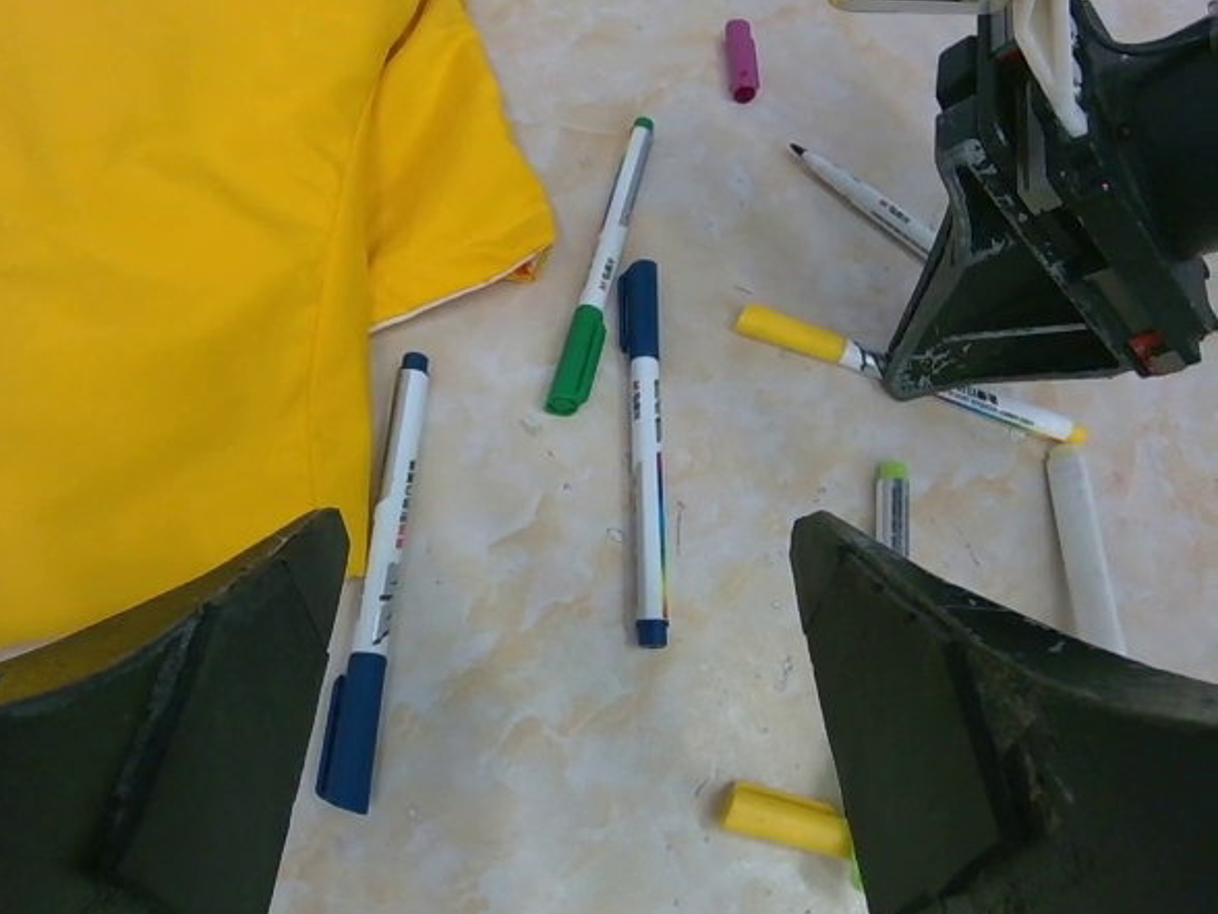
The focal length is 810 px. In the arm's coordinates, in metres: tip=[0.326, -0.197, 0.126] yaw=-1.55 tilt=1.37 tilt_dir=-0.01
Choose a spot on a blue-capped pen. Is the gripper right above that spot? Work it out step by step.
Blue-capped pen: at (369, 616)
Where the gripper would land: (521, 663)
Error right in the picture: about -0.045 m
Error up in the picture: about 0.009 m
Picture right, in the arm's axes = (cos(yaw), sin(yaw)) = (cos(-1.55), sin(-1.55)) = (0.021, -1.000)
Picture up, in the arm's axes = (-sin(yaw), cos(yaw)) = (1.000, 0.021)
Move = error right * picture right + error up * picture up = -0.045 * (0.021, -1.000) + 0.009 * (1.000, 0.021) = (0.008, 0.045) m
Goal = tip + move = (0.326, -0.197) + (0.008, 0.045) = (0.334, -0.152) m
Distance to move = sqrt(0.008^2 + 0.045^2) = 0.046 m
Lined up (within 0.02 m)? 0.046 >= 0.02, so no
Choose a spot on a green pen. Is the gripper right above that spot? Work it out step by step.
Green pen: at (597, 274)
Where the gripper would land: (521, 663)
Error right in the picture: about 0.023 m
Error up in the picture: about 0.138 m
Picture right, in the arm's axes = (cos(yaw), sin(yaw)) = (cos(-1.55), sin(-1.55)) = (0.021, -1.000)
Picture up, in the arm's axes = (-sin(yaw), cos(yaw)) = (1.000, 0.021)
Move = error right * picture right + error up * picture up = 0.023 * (0.021, -1.000) + 0.138 * (1.000, 0.021) = (0.138, -0.020) m
Goal = tip + move = (0.326, -0.197) + (0.138, -0.020) = (0.464, -0.217) m
Distance to move = sqrt(0.138^2 + (-0.020)^2) = 0.139 m
Lined up (within 0.02 m)? 0.139 >= 0.02, so no
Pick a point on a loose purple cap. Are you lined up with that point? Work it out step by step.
Loose purple cap: at (742, 59)
Where the gripper would land: (521, 663)
Error right in the picture: about 0.091 m
Error up in the picture: about 0.264 m
Picture right, in the arm's axes = (cos(yaw), sin(yaw)) = (cos(-1.55), sin(-1.55)) = (0.021, -1.000)
Picture up, in the arm's axes = (-sin(yaw), cos(yaw)) = (1.000, 0.021)
Move = error right * picture right + error up * picture up = 0.091 * (0.021, -1.000) + 0.264 * (1.000, 0.021) = (0.266, -0.085) m
Goal = tip + move = (0.326, -0.197) + (0.266, -0.085) = (0.592, -0.282) m
Distance to move = sqrt(0.266^2 + (-0.085)^2) = 0.279 m
Lined up (within 0.02 m)? 0.279 >= 0.02, so no
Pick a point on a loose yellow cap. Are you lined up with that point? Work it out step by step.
Loose yellow cap: at (788, 819)
Where the gripper would land: (521, 663)
Error right in the picture: about 0.077 m
Error up in the picture: about -0.043 m
Picture right, in the arm's axes = (cos(yaw), sin(yaw)) = (cos(-1.55), sin(-1.55)) = (0.021, -1.000)
Picture up, in the arm's axes = (-sin(yaw), cos(yaw)) = (1.000, 0.021)
Move = error right * picture right + error up * picture up = 0.077 * (0.021, -1.000) + (-0.043) * (1.000, 0.021) = (-0.041, -0.078) m
Goal = tip + move = (0.326, -0.197) + (-0.041, -0.078) = (0.285, -0.275) m
Distance to move = sqrt((-0.041)^2 + (-0.078)^2) = 0.088 m
Lined up (within 0.02 m)? 0.088 >= 0.02, so no
